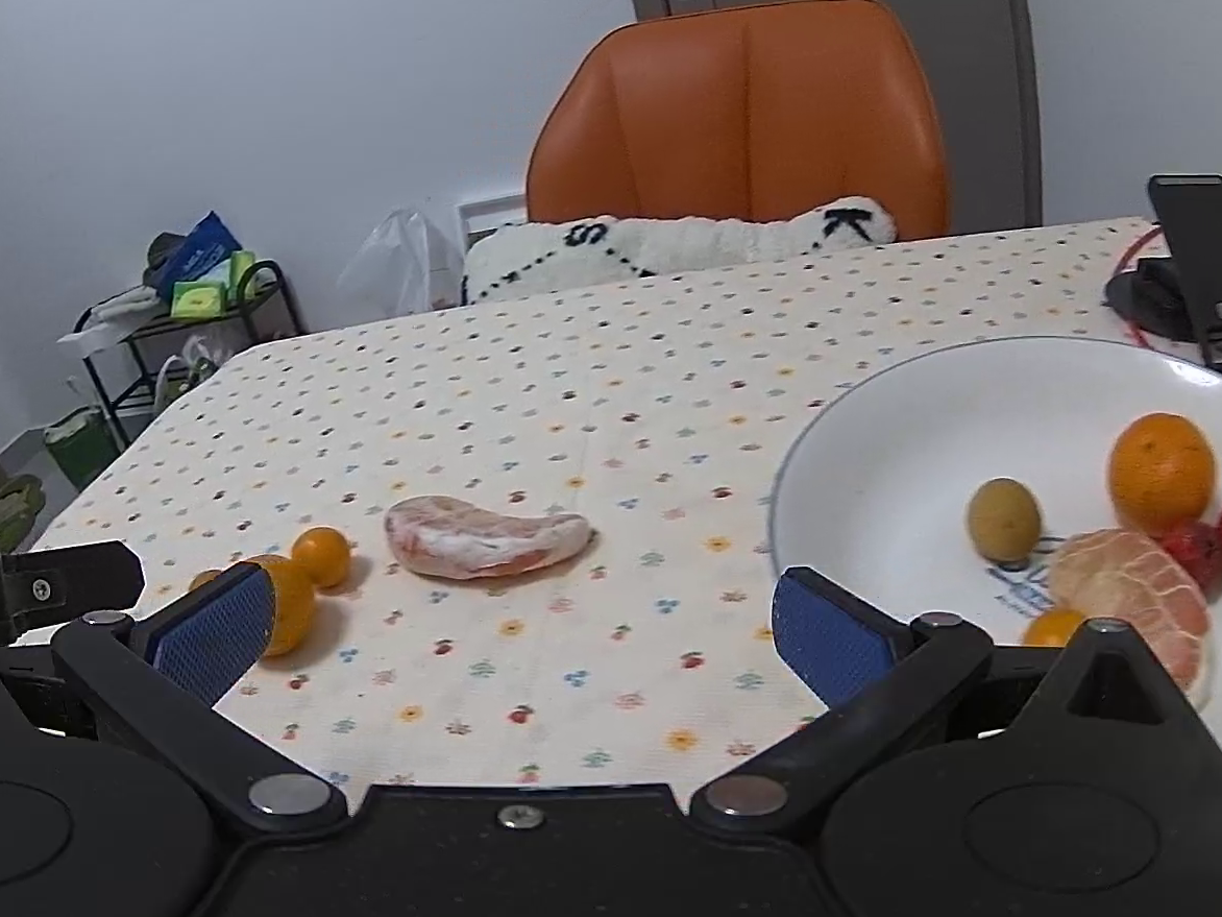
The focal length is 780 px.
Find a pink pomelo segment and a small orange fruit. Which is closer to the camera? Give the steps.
Pink pomelo segment: at (489, 537), depth ≈ 28.8 cm
Small orange fruit: at (1055, 626), depth ≈ 16.9 cm
Depths: 16.9 < 28.8
Closer: small orange fruit
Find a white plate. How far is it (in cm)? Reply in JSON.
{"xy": [874, 457], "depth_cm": 26.0}
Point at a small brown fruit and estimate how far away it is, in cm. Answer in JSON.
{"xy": [1005, 521], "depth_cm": 21.2}
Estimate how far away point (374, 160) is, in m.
1.801
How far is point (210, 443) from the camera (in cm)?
46.9
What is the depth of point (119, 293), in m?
2.124
